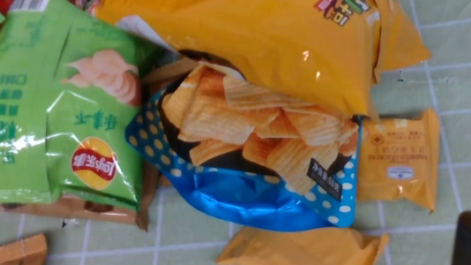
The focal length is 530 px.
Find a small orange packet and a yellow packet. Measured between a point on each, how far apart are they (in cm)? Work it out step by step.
Small orange packet: pixel (22, 258), depth ≈ 32.9 cm
Yellow packet: pixel (399, 161), depth ≈ 32.2 cm
Gap in the image plane ≈ 23.7 cm
Depth gap = 32.9 − 32.2 = 0.7 cm
Total distance = √(gap in the image plane² + depth gap²) = √(23.7² + 0.7²) = 23.7 cm
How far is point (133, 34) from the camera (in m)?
0.32
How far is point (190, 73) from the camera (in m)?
0.33
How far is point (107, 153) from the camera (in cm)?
31.8
